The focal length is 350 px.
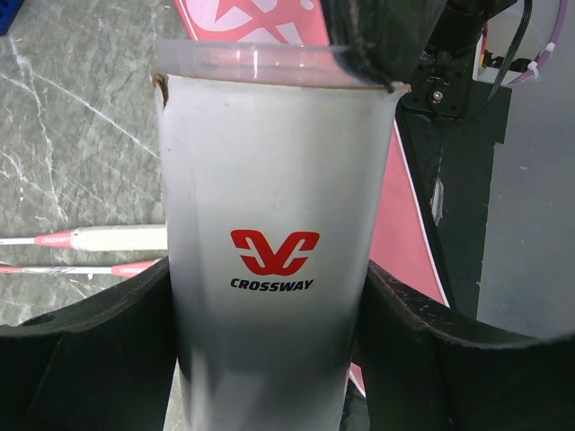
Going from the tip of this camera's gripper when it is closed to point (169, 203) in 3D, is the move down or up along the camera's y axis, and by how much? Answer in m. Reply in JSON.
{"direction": "up", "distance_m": 0.021}

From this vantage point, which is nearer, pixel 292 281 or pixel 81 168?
pixel 292 281

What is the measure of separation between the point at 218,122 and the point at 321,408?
95mm

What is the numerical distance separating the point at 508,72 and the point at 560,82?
5.3 centimetres

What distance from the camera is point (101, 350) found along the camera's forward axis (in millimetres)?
73

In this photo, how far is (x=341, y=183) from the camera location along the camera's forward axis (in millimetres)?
79

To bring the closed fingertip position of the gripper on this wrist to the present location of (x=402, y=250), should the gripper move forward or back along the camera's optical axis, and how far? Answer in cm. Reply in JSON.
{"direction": "forward", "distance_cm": 16.6}

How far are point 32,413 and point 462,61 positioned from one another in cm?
44.1

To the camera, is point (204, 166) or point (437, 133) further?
point (437, 133)

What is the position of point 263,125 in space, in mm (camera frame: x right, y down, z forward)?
(-4, -18, 70)

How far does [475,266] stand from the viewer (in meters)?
0.333

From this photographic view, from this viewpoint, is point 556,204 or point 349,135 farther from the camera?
point 556,204

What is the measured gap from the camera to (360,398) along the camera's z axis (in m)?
0.314

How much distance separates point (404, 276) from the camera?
1.004 ft

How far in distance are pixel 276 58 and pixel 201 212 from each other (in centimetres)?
3.7

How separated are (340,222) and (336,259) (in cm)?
1.1

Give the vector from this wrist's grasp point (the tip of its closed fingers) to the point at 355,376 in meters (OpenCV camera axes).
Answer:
(0.063, 0.113, 0.139)

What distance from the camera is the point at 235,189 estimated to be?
76mm

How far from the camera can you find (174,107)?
0.245 ft

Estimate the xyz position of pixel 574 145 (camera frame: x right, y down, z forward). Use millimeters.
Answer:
(295, -74, 356)

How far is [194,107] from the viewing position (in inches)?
2.83

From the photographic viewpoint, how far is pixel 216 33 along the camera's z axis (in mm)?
381

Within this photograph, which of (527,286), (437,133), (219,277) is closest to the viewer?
(219,277)

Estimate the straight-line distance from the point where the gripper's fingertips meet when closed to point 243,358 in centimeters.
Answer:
5.8

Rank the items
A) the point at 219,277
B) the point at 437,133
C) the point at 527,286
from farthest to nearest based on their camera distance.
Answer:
the point at 437,133, the point at 527,286, the point at 219,277

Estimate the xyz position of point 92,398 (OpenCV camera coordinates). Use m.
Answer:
(-0.039, 0.036, 0.070)
